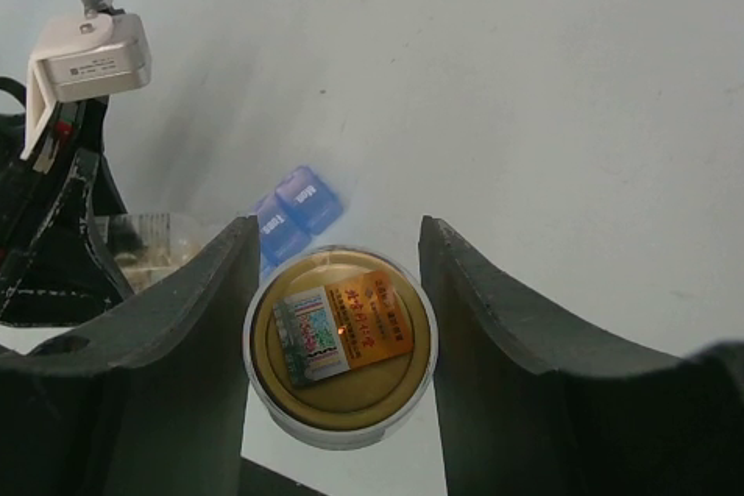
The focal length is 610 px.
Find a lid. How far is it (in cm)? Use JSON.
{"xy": [354, 400], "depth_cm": 11.2}
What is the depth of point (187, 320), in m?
0.085
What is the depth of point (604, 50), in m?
0.403
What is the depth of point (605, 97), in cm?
38.9
